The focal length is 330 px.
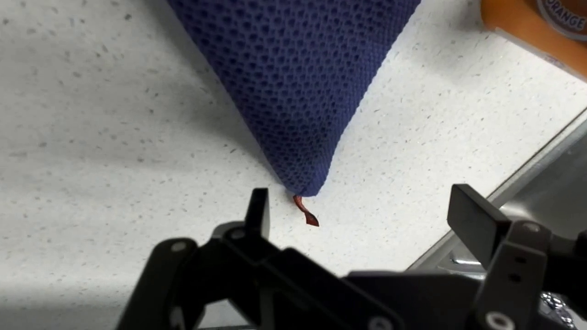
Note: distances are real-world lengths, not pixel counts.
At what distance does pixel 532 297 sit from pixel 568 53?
0.13 m

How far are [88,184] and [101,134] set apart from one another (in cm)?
3.7

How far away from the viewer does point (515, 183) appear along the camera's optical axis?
0.34 metres

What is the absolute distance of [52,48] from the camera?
0.14 m

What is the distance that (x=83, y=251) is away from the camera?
0.748 ft

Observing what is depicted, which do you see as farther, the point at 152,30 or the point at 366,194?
the point at 366,194

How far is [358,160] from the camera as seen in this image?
0.25m

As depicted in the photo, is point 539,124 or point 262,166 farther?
point 539,124

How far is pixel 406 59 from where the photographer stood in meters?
0.20

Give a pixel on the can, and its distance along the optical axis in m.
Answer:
(528, 27), 0.161 m

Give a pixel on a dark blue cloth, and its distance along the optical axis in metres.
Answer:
(297, 82), 0.162 metres

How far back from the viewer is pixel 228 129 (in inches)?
7.71

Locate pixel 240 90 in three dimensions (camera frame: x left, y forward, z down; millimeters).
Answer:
(26, 153, -33)

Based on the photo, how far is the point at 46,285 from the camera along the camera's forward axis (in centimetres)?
24.0

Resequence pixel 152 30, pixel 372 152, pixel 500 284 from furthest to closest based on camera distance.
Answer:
1. pixel 372 152
2. pixel 152 30
3. pixel 500 284

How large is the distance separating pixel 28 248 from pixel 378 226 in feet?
0.89

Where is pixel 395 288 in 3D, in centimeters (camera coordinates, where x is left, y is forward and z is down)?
(-2.6, 8.7, 3.3)

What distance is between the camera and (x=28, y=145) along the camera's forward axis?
167 mm

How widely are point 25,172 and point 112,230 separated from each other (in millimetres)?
65
